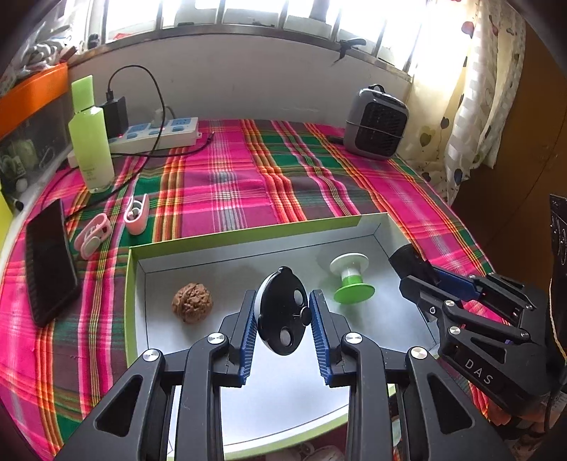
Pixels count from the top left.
[INFO] camera proximity the spot at pixel (324, 226) vs the spot at pixel (129, 153): The spot at pixel (324, 226)
[INFO] farther item, the spot at pixel (247, 425) vs the spot at pixel (175, 81): The spot at pixel (175, 81)
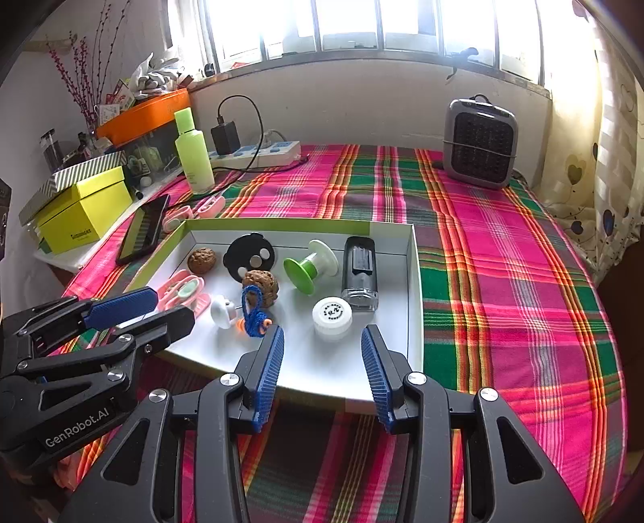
[INFO] camera proximity the spot at pixel (168, 396) vs the spot at pixel (482, 172): The spot at pixel (168, 396)
[INFO] farther item, the spot at pixel (204, 191) vs the spot at pixel (436, 204): The spot at pixel (204, 191)
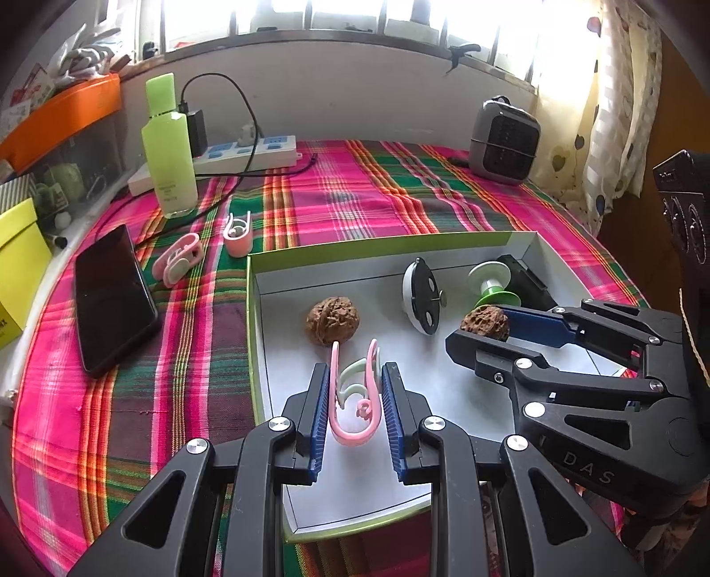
[INFO] camera proximity the spot at pixel (491, 277) vs the spot at pixel (425, 229): The spot at pixel (491, 277)
[INFO] farther item, the spot at pixel (584, 357) vs the spot at pixel (296, 401): The spot at pixel (584, 357)
